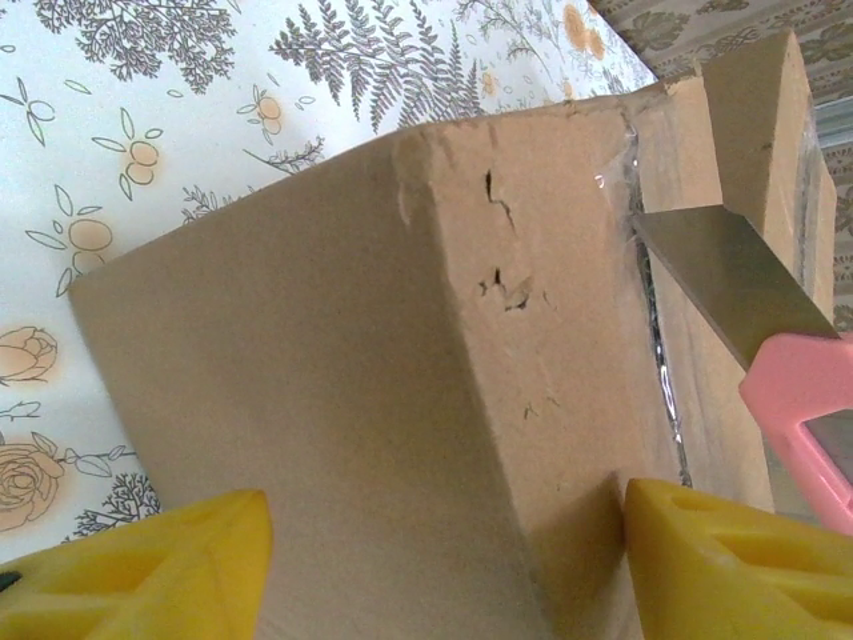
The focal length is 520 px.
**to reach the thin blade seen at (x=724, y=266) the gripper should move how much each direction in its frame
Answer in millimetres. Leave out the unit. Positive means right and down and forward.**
(55, -37, 26)

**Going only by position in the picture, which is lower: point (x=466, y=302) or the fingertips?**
the fingertips

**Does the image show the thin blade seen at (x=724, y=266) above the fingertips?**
yes

